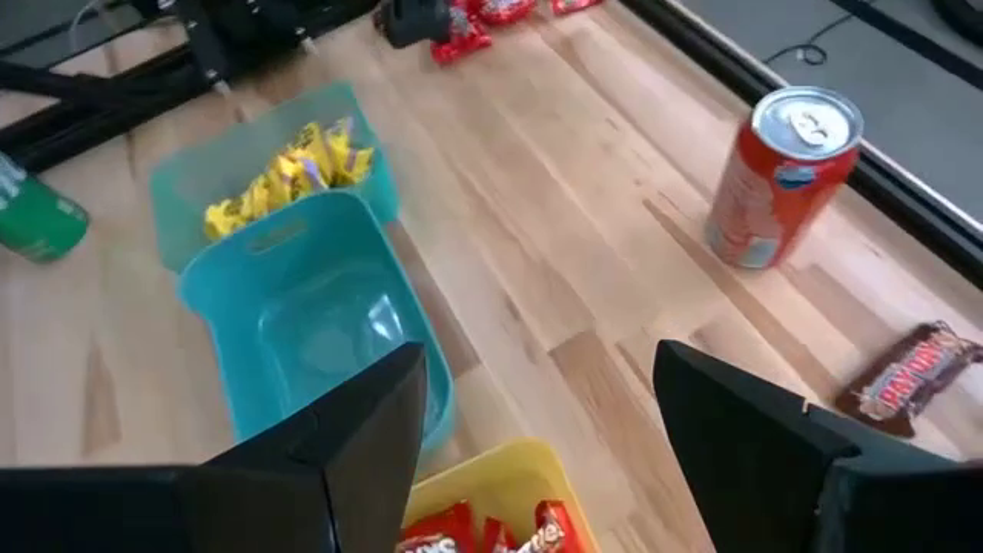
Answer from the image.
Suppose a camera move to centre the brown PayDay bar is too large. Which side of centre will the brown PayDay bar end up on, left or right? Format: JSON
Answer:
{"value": "left"}
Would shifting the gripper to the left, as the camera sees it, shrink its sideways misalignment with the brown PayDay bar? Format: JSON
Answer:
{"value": "no"}
